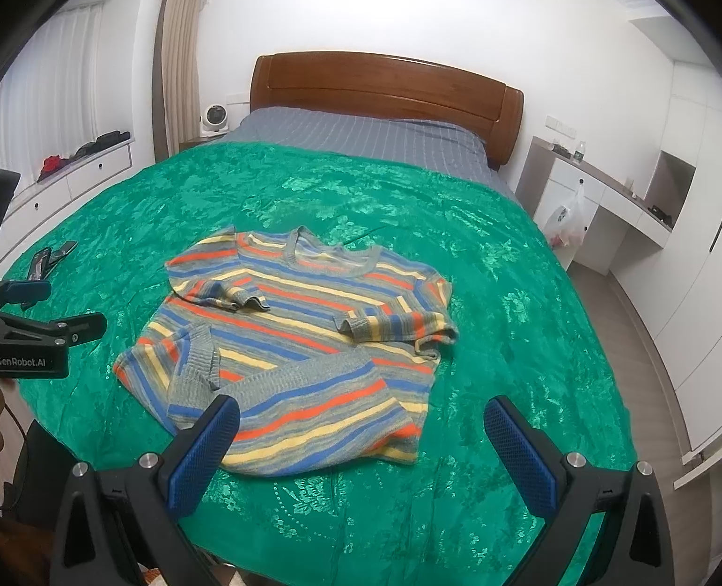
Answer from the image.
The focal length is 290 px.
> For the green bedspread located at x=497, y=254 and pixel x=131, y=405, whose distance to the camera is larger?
The green bedspread located at x=497, y=254
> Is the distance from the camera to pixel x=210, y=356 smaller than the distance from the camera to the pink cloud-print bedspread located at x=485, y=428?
The camera can't see the pink cloud-print bedspread from here.
